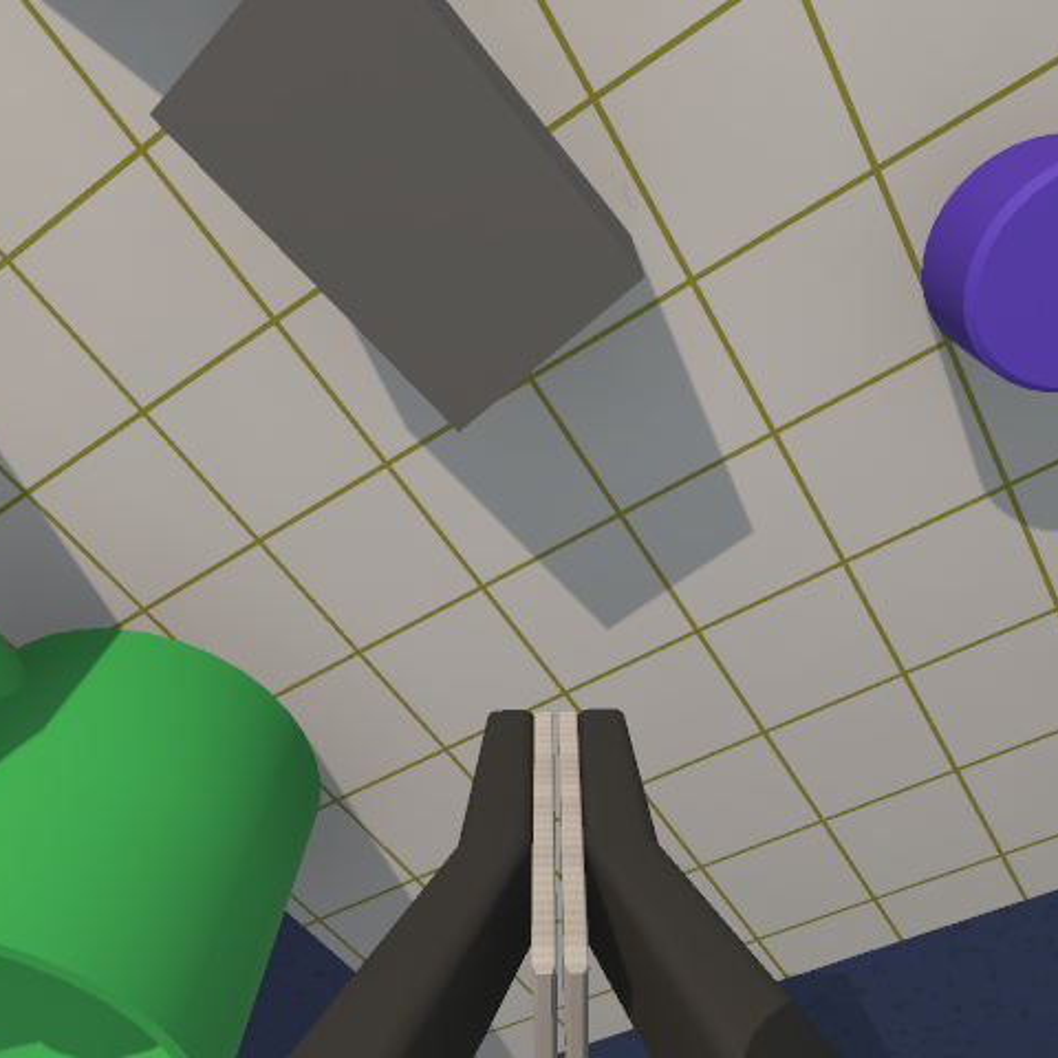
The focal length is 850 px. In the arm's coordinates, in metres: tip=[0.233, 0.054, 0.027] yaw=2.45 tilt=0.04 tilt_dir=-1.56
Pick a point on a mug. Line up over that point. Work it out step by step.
Mug: pixel (65, 849)
Spot straight below the gripper: (562, 475)
Offset right in the image: about -0.086 m
Offset up in the image: about -0.044 m
Image right, in the arm's axes = (cos(yaw), sin(yaw)) = (cos(2.45), sin(2.45)) = (-0.770, 0.638)
Image up, in the arm's axes = (-sin(yaw), cos(yaw)) = (-0.638, -0.770)
Move = offset right * image right + offset up * image up = -0.086 * (-0.770, 0.638) + (-0.044) * (-0.638, -0.770) = (0.094, -0.021) m
New position = tip + move = (0.233, 0.054) + (0.094, -0.021) = (0.327, 0.033) m
Length of the move = sqrt(0.094^2 + (-0.021)^2) = 0.096 m
Lined up to begin with (within 0.02 m)? 0.096 >= 0.02, so no
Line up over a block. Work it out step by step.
Block: pixel (404, 186)
Spot straight below the gripper: (562, 475)
Offset right in the image: about -0.022 m
Offset up in the image: about 0.060 m
Image right, in the arm's axes = (cos(yaw), sin(yaw)) = (cos(2.45), sin(2.45)) = (-0.770, 0.638)
Image up, in the arm's axes = (-sin(yaw), cos(yaw)) = (-0.638, -0.770)
Move = offset right * image right + offset up * image up = -0.022 * (-0.770, 0.638) + 0.060 * (-0.638, -0.770) = (-0.021, -0.060) m
New position = tip + move = (0.233, 0.054) + (-0.021, -0.060) = (0.212, -0.006) m
Length of the move = sqrt((-0.021)^2 + (-0.060)^2) = 0.064 m
Lined up to begin with (within 0.02 m)? 0.064 >= 0.02, so no
